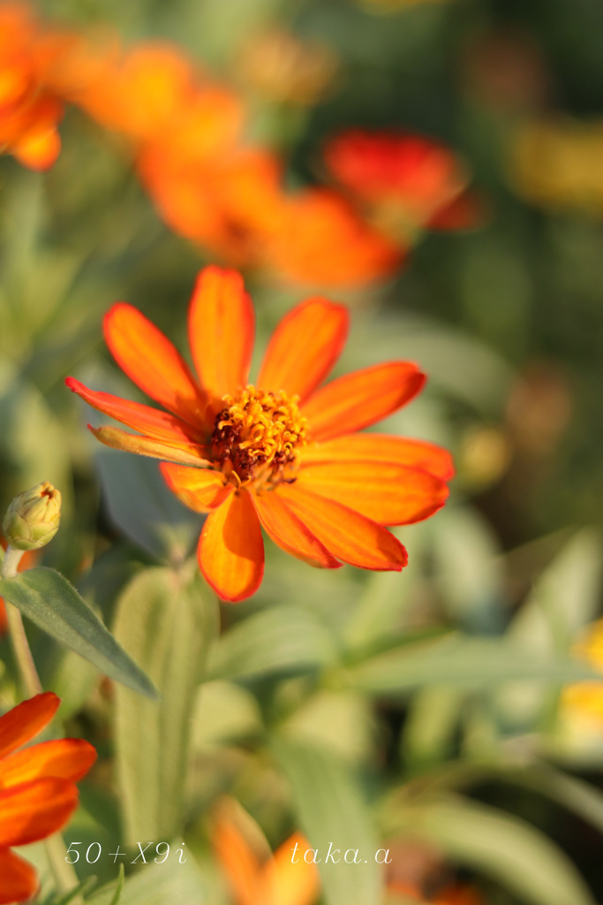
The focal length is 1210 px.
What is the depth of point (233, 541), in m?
0.148
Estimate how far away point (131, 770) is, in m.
0.166
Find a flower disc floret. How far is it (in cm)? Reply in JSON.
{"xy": [259, 437], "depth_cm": 16.3}
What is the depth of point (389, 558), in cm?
14.8
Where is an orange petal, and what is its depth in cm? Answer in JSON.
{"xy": [382, 452], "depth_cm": 16.8}
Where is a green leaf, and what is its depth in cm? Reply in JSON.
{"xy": [177, 674], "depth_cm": 16.1}
